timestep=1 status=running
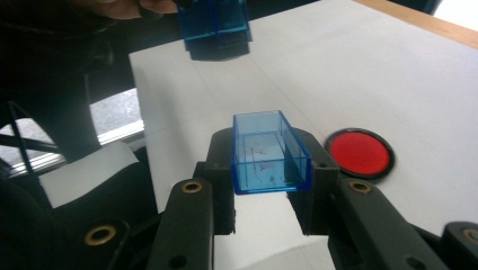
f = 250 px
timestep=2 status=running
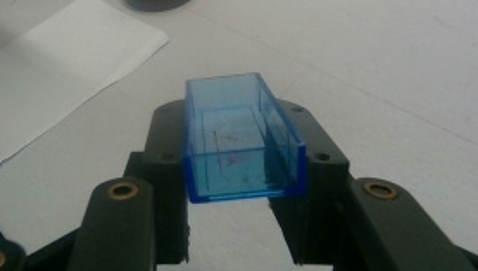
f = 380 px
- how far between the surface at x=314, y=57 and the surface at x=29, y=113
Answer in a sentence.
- The distance from the surface at x=314, y=57 to the surface at x=29, y=113 is 0.197 meters.
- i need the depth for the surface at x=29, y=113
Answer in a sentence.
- The range from the camera to the surface at x=29, y=113 is 0.241 meters.
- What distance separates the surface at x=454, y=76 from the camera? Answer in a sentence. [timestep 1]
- In camera coordinates, the surface at x=454, y=76 has a depth of 0.331 meters.
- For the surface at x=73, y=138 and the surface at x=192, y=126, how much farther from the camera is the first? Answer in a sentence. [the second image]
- Taking the surface at x=192, y=126 as the reference, the surface at x=73, y=138 is farther away by 0.133 meters.
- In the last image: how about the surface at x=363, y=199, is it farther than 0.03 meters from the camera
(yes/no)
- yes
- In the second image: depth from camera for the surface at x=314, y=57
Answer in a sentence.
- The photo places the surface at x=314, y=57 at a depth of 0.255 meters.
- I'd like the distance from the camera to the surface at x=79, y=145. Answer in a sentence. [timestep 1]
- From the look of it, the surface at x=79, y=145 is 0.430 meters from the camera.
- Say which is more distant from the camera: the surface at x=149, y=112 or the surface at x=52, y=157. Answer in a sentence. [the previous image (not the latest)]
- Given the surface at x=149, y=112 and the surface at x=52, y=157, the farther one from the lens is the surface at x=52, y=157.
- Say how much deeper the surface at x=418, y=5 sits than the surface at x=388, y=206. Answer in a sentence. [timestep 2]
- The camera's distance to the surface at x=418, y=5 is greater than its distance to the surface at x=388, y=206 by 0.207 meters.
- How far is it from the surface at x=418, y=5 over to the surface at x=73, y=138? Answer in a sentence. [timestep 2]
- Measured point to point, the surface at x=418, y=5 and the surface at x=73, y=138 are 0.256 meters apart.
